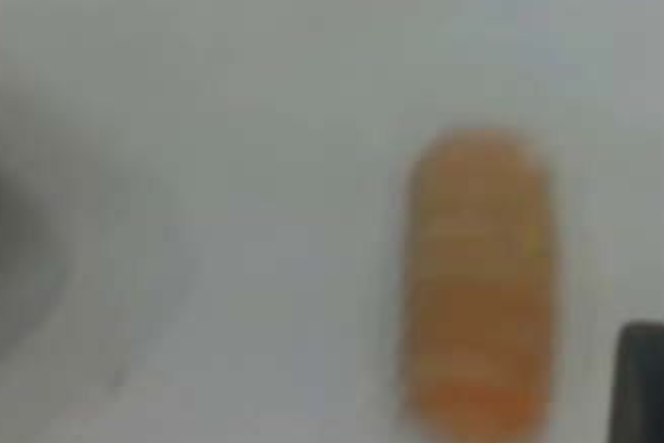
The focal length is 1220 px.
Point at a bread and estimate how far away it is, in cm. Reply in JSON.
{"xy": [477, 288], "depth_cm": 47.9}
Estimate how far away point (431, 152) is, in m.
0.538
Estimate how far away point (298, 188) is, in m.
0.571
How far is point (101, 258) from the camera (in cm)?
56.7
